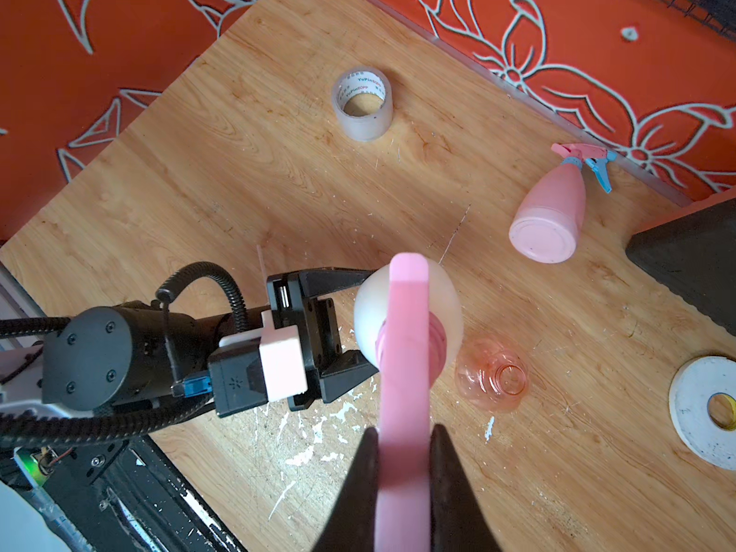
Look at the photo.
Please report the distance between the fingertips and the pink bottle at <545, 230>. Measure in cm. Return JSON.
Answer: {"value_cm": 35}
